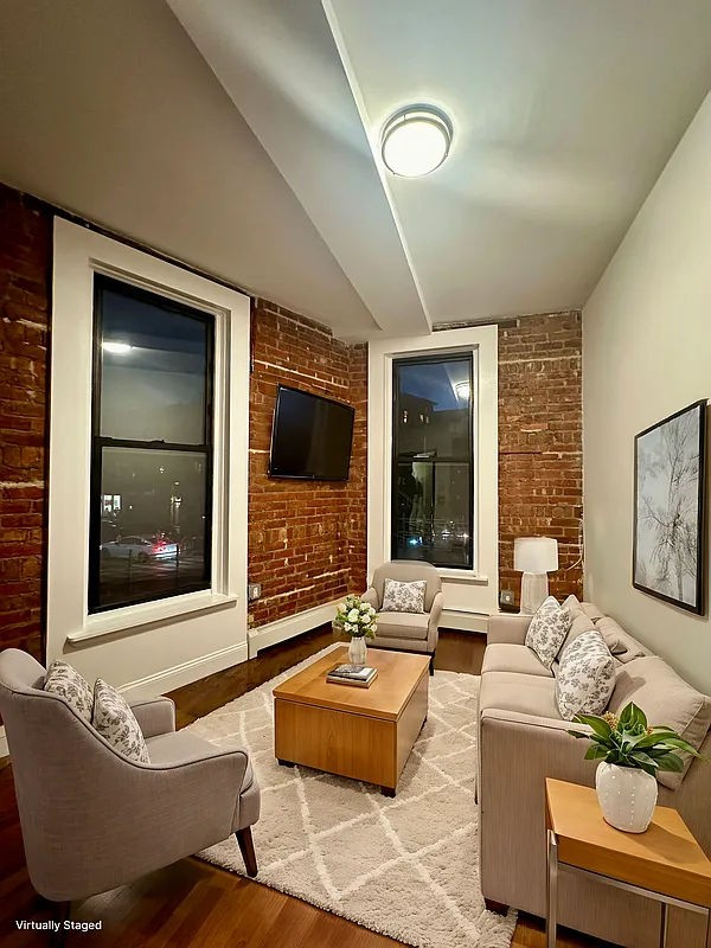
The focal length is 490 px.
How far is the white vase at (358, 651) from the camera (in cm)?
299.0
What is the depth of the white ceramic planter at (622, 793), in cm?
138.7
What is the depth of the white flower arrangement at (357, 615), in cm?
299.6
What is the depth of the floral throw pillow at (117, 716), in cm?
164.7
